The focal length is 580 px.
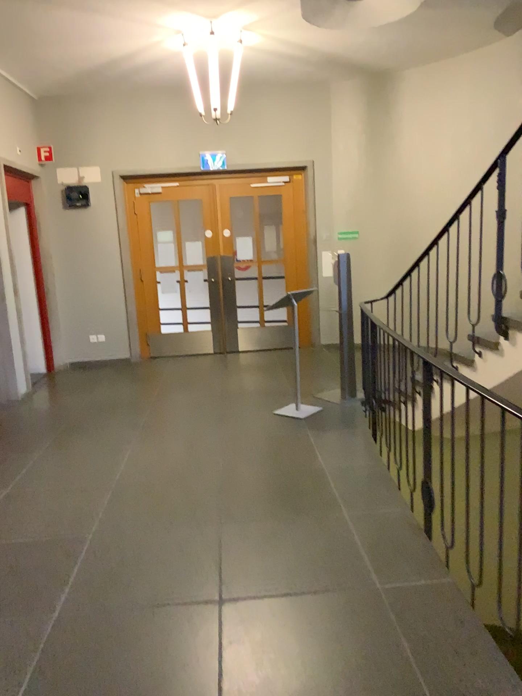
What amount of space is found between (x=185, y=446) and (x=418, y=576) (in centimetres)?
222

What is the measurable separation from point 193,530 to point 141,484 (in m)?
0.75

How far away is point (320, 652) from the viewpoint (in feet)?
6.96

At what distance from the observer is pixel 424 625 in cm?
223

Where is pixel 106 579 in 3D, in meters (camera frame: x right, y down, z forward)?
(-0.71, 1.11, 2.68)

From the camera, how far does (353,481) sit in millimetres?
3588

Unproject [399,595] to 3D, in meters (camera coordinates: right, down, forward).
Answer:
(0.59, 1.07, 2.42)

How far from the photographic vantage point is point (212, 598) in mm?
2488

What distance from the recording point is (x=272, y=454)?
4117 mm

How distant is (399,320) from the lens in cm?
483

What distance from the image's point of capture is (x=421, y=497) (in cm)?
297

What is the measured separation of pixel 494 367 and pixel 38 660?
113 inches

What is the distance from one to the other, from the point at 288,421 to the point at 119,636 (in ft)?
8.96

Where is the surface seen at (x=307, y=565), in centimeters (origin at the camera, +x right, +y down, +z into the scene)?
(22, 105, 269)

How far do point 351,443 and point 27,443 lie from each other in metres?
2.55

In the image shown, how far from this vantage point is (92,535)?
3092 millimetres

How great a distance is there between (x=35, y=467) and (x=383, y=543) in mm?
2541

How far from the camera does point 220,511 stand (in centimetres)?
328
